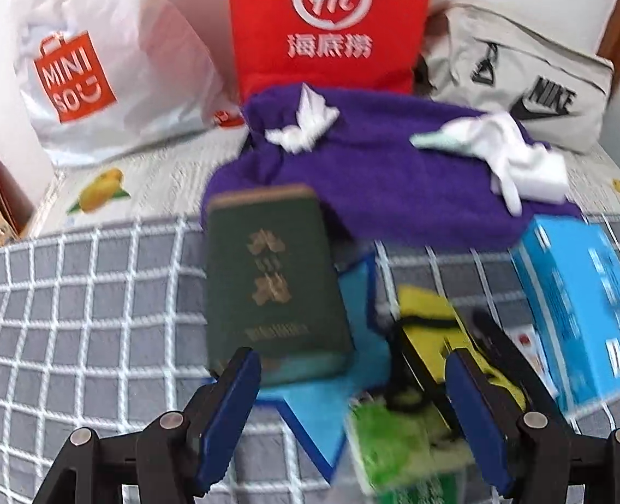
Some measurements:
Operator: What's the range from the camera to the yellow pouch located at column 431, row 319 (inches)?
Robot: 7.7 inches
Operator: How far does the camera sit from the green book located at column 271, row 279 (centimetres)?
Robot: 18.7 centimetres
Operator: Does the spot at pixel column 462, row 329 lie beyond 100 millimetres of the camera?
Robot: Yes
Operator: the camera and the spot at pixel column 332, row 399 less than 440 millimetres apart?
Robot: Yes
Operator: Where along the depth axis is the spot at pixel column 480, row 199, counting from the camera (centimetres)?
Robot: 30.3 centimetres
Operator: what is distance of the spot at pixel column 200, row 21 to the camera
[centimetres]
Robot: 37.7 centimetres
